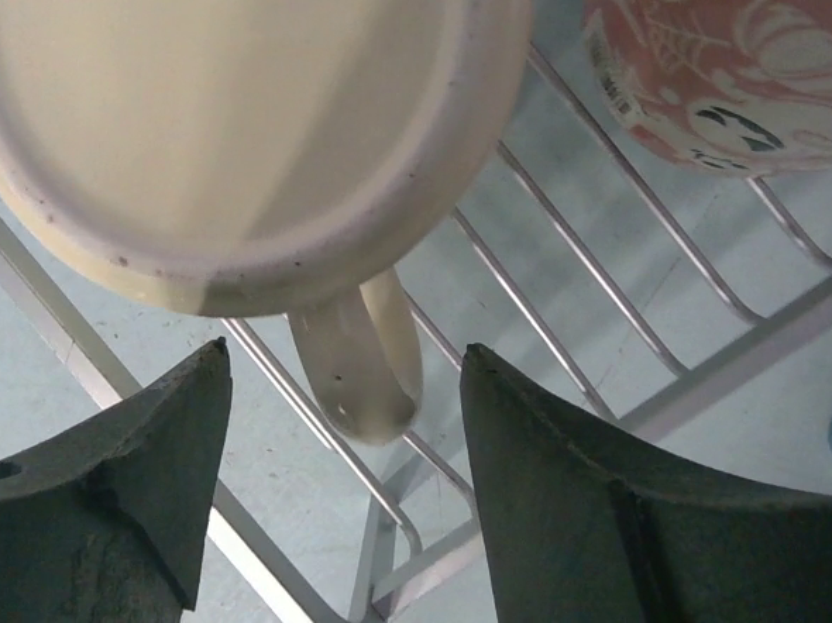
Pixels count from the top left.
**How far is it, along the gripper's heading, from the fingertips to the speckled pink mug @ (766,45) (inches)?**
roughly 0.2 in

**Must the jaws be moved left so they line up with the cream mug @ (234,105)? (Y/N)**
Y

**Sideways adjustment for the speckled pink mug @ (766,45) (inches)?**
2.6 in to the right

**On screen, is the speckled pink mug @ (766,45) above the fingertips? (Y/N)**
Y

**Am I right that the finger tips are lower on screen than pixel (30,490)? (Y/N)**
N

